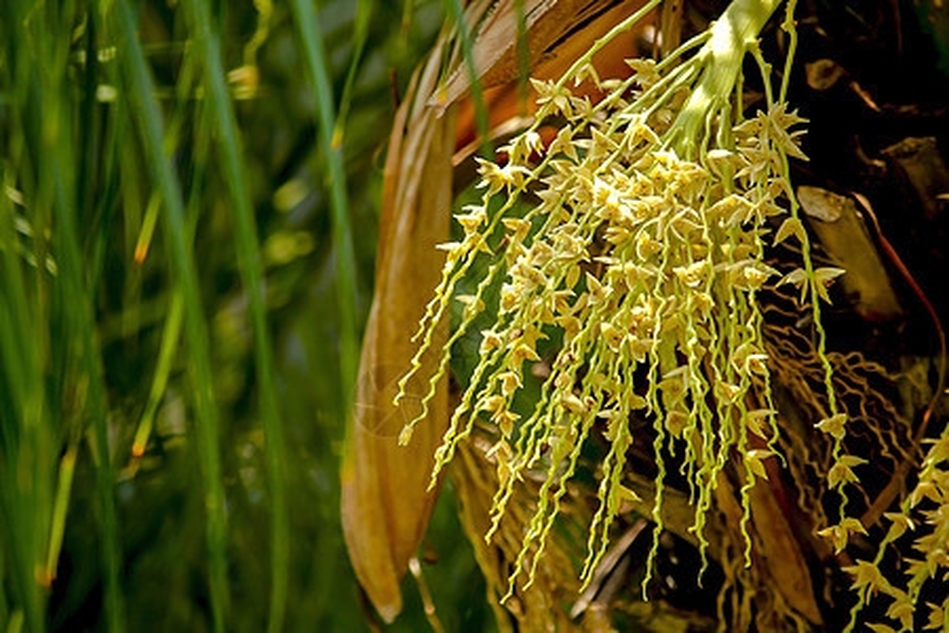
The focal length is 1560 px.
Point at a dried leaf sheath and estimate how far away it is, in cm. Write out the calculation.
Location: (389, 355)
Opposite edges: (380, 612), (435, 51)
Apparent size = √((435 − 380)² + (612 − 51)²) = 564 px
Physical size ≈ 18.0 cm
Distance = focal length × physical size / apparent size = 1560 × 18.0 / 564 = 49.8 cm
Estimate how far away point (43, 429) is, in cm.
47.4
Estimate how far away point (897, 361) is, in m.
0.486
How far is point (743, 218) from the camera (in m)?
0.397
